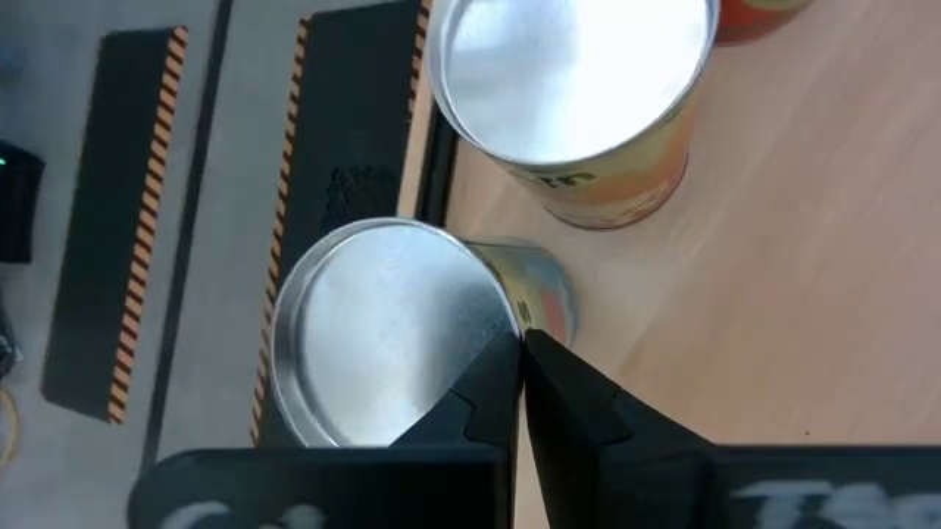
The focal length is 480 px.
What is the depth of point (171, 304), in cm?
169.6
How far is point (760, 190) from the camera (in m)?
0.18
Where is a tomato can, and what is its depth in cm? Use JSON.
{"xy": [743, 27], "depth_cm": 16.7}
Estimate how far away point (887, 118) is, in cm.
16.7
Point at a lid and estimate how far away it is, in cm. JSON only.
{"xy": [563, 72], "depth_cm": 10.9}
